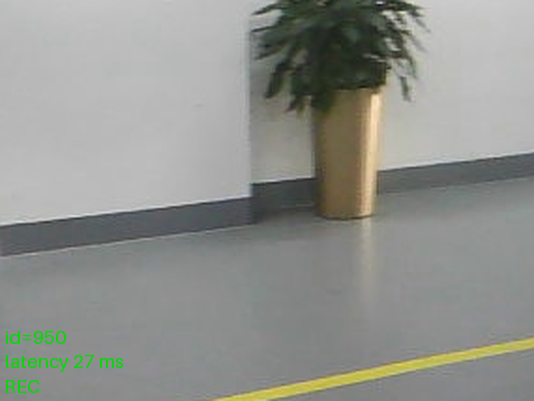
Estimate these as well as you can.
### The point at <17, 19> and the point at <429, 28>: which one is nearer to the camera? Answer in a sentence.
In the comparison between the point at <17, 19> and the point at <429, 28>, the closer to the camera is the point at <17, 19>.

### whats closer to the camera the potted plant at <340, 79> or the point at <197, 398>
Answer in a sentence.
When the potted plant at <340, 79> and the point at <197, 398> are compared by distance to the camera, the closer is the point at <197, 398>.

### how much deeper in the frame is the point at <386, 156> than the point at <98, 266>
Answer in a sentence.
The camera's distance to the point at <386, 156> is greater than its distance to the point at <98, 266> by 0.90 m.

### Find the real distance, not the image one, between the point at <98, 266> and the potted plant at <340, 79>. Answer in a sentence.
As the crow flies, the point at <98, 266> to the potted plant at <340, 79> is 1.22 m.

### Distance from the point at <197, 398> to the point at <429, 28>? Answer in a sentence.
The actual distance between the point at <429, 28> and the point at <197, 398> is close to 2.42 m.

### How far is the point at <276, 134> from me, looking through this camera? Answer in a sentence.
The distance between the lens and the point at <276, 134> is 3.87 m.

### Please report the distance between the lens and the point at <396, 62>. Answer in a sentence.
From where the picture was taken, the point at <396, 62> is about 4.02 m away.

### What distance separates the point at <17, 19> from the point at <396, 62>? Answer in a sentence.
distance from the point at <17, 19> to the point at <396, 62> is roughly 1.58 m

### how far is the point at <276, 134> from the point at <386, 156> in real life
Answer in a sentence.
The distance of the point at <386, 156> from the point at <276, 134> is about 0.58 m.

